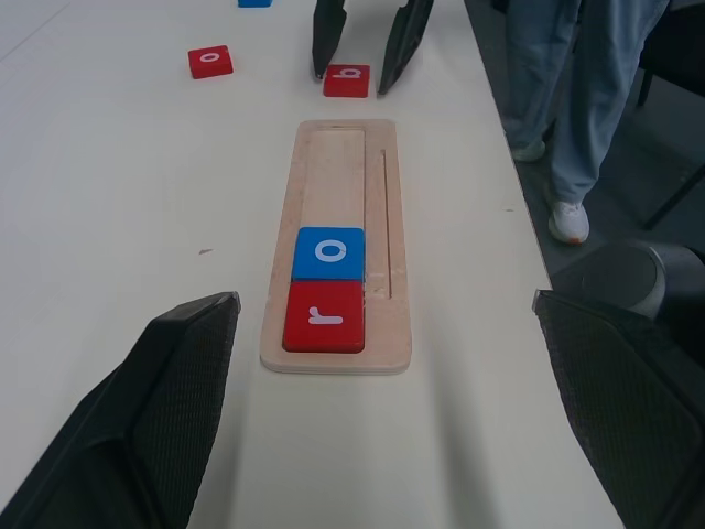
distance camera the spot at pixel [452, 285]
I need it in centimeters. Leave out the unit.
19.7
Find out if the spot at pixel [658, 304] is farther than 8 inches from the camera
Yes.
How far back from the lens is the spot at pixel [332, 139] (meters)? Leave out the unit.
0.270
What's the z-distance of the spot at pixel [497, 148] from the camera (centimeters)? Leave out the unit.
26.3
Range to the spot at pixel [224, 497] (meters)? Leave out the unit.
0.146
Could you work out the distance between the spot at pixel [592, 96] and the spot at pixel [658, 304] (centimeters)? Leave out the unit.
82.6
